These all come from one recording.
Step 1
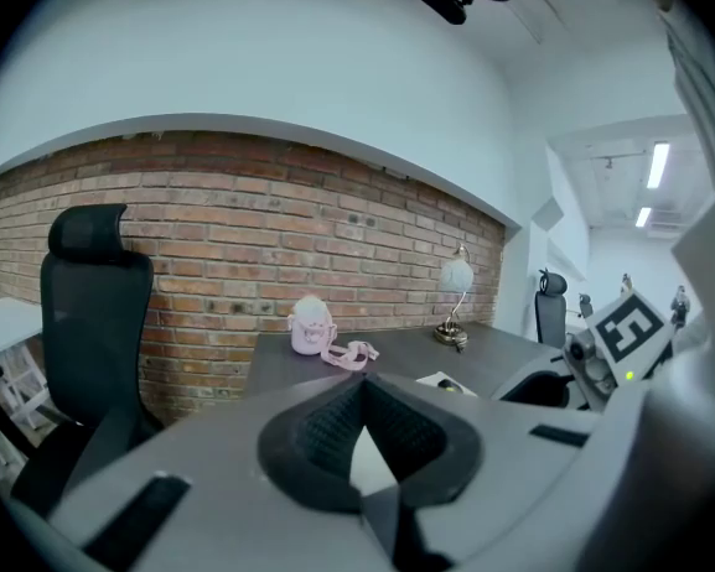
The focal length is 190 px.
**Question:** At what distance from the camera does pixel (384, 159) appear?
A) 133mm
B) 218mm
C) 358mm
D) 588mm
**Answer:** D) 588mm

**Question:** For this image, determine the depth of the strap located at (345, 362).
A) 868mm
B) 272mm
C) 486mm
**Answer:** C) 486mm

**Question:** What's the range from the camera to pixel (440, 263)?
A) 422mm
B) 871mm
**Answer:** B) 871mm

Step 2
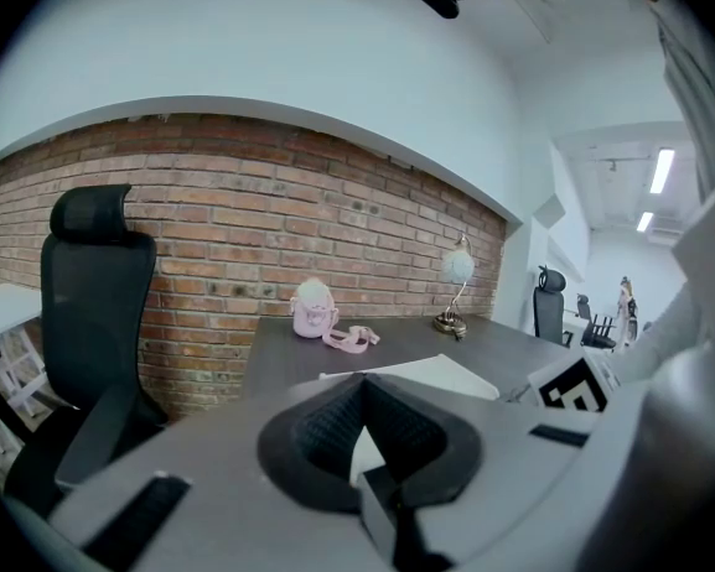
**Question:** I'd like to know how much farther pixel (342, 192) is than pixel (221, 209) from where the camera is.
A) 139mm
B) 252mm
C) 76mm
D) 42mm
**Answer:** A) 139mm

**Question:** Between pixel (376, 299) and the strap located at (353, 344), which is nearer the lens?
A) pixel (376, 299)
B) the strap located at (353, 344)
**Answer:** B) the strap located at (353, 344)

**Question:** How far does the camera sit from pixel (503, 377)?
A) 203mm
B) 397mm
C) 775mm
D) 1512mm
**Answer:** B) 397mm

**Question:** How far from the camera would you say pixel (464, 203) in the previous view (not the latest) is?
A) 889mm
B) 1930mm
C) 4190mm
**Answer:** A) 889mm

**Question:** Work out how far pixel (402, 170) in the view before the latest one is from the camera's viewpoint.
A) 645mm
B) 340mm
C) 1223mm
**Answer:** A) 645mm

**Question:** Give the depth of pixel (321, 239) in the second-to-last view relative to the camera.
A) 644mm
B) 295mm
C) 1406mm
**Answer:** A) 644mm

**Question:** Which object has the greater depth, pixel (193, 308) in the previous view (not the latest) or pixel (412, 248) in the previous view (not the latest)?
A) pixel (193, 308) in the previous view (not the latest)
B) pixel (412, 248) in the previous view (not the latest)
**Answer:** B) pixel (412, 248) in the previous view (not the latest)

